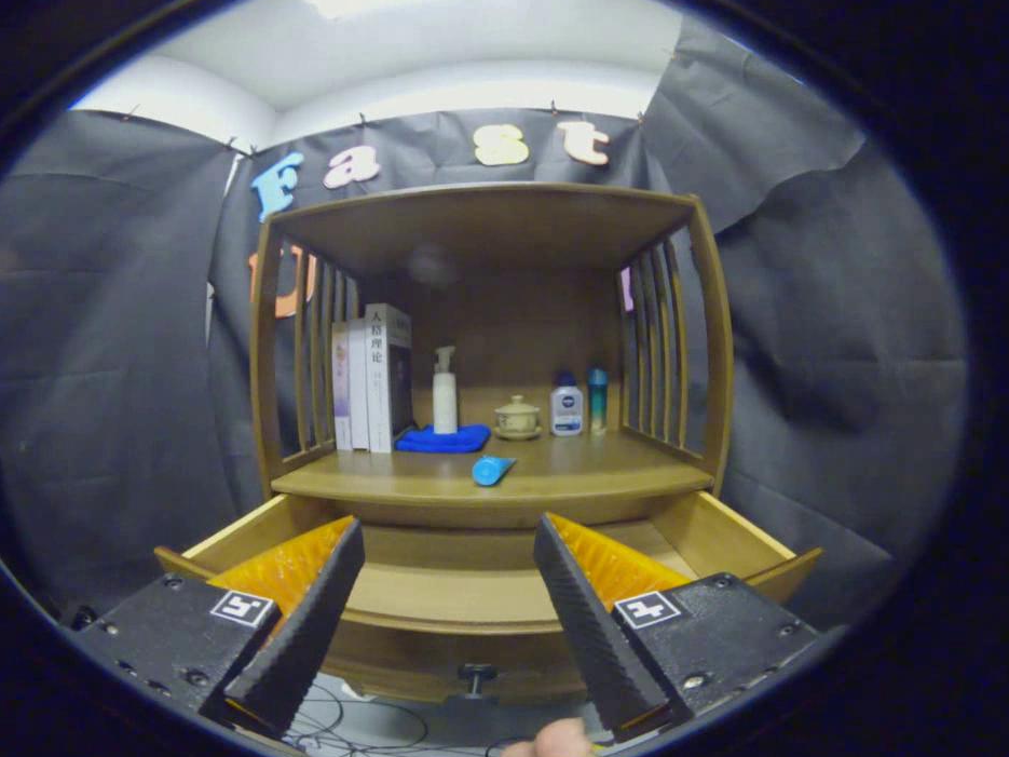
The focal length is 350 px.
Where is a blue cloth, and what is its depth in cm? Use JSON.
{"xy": [421, 441], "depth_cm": 55.3}
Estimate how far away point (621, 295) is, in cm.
60.7
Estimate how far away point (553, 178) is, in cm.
92.8
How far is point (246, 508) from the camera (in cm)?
100.4
